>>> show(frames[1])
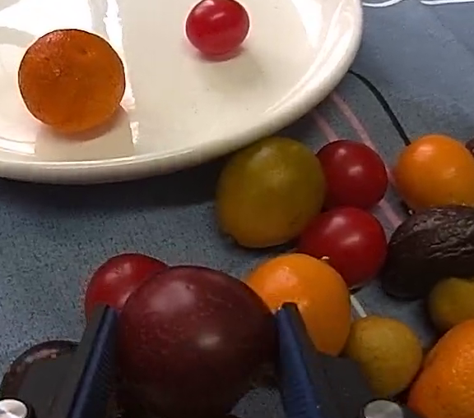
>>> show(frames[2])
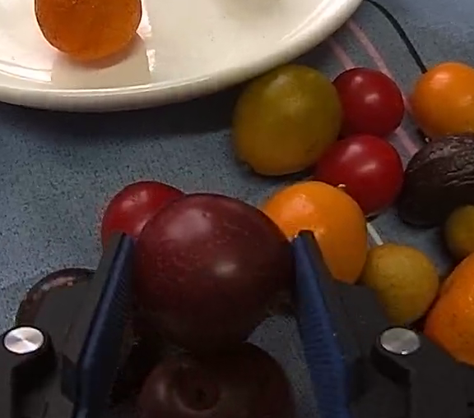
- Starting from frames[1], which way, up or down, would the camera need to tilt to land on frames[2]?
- down
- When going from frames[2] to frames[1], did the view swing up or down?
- up
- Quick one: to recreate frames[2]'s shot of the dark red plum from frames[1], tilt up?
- no
